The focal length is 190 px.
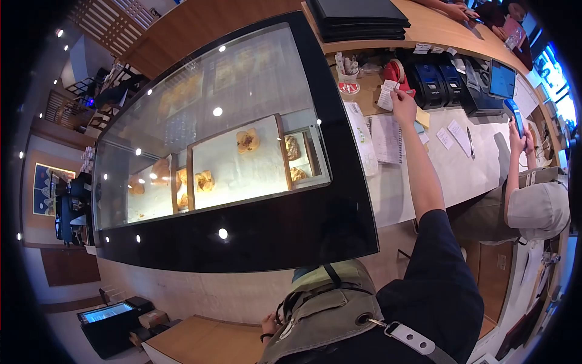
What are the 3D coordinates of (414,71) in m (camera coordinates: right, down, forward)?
(0.434, -0.416, 0.502)

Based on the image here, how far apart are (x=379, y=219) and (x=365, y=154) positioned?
0.22 meters

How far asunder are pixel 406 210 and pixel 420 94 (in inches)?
16.51

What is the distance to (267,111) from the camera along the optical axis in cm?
166.4

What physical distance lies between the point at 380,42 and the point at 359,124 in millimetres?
310

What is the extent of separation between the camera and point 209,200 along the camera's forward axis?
548 millimetres

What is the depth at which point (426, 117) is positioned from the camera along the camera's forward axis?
1.770 ft

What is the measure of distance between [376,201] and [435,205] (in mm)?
228

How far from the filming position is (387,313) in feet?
0.63

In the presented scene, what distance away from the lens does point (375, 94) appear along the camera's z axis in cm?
59.7

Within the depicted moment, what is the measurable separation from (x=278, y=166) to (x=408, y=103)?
435 millimetres

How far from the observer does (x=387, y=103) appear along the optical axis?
0.54m

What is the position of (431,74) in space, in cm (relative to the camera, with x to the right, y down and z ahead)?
(49.5, -40.4, 47.2)

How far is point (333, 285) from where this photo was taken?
0.46 m

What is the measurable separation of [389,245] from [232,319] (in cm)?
164.2

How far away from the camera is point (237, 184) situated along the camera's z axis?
54.2 cm

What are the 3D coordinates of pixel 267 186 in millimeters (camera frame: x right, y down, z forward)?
(-88, 7, 524)

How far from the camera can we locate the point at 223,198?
53.9 cm
